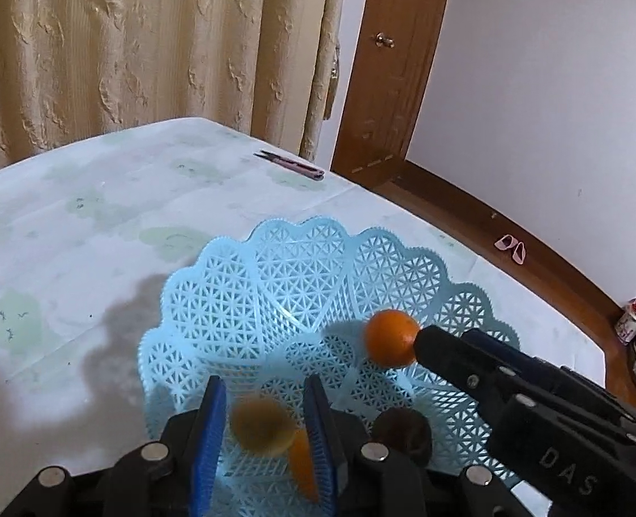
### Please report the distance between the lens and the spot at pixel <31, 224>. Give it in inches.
Estimated at 10.0 in.

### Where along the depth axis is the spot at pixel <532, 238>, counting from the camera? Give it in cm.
The spot at pixel <532, 238> sits about 212.6 cm away.

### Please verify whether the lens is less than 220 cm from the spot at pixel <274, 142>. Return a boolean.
true

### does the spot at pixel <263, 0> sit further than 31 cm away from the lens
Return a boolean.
true

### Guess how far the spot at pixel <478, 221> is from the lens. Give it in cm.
Roughly 232.1 cm from the viewpoint.

